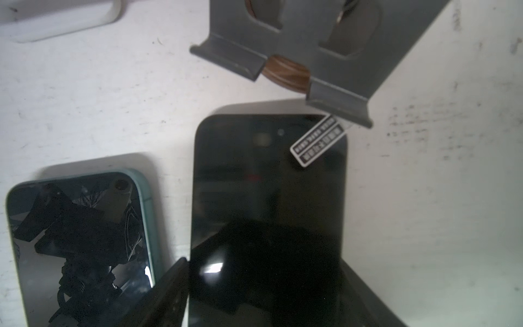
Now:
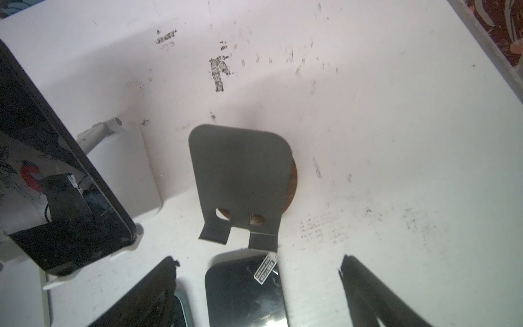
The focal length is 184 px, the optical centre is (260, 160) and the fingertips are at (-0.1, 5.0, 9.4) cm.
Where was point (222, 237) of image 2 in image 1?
[249, 64]
